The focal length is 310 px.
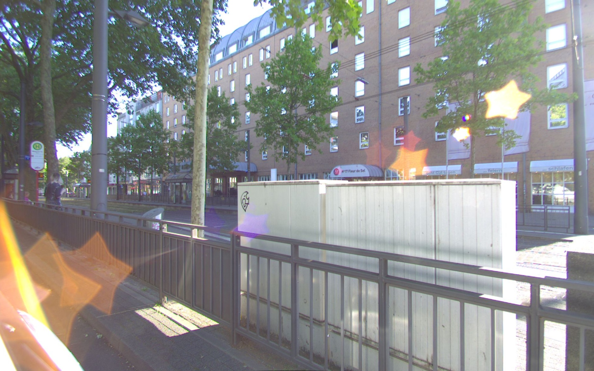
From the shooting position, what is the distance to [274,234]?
38.1ft

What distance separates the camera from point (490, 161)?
24426mm

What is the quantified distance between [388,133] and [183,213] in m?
20.3

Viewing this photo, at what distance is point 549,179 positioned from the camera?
22.3m

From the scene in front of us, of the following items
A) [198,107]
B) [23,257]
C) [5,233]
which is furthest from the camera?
[5,233]

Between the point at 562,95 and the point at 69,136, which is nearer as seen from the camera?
the point at 562,95

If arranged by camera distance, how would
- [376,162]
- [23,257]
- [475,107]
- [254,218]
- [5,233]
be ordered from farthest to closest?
[376,162]
[254,218]
[475,107]
[5,233]
[23,257]

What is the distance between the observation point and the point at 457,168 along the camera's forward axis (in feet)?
84.9

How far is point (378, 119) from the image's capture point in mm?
31215

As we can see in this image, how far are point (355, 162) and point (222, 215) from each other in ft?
54.2

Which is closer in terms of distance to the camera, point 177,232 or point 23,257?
point 23,257

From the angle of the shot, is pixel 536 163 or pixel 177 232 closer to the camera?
pixel 177 232

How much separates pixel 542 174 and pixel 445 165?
662 centimetres

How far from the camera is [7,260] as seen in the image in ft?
21.9

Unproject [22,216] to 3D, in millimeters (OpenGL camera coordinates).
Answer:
(-10057, -1149, -11504)

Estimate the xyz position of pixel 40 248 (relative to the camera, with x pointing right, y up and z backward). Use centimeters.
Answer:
(-612, -150, -751)

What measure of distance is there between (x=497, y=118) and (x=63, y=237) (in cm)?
1574

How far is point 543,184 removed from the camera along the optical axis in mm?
22431

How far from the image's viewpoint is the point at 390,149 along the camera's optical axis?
30.2 metres

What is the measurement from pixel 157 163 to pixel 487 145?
3352 cm

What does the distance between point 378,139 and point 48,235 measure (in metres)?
28.0

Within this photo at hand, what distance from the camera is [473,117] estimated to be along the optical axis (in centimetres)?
1383

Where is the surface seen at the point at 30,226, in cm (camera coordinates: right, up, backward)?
(-872, -136, -1028)
